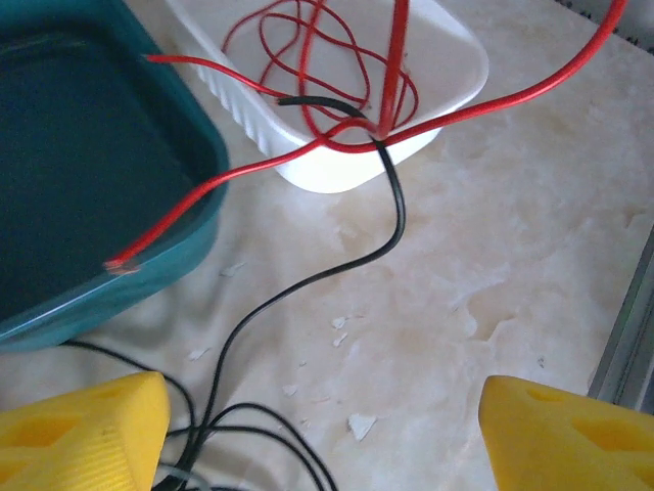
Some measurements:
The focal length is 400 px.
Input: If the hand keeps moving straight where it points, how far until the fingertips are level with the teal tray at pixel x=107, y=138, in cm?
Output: 20.1
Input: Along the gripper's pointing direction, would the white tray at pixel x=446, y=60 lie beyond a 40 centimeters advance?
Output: no
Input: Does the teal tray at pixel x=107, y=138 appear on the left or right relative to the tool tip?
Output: left
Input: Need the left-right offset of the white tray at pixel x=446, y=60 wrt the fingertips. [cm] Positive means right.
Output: 8.8
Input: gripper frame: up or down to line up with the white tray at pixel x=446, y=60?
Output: up
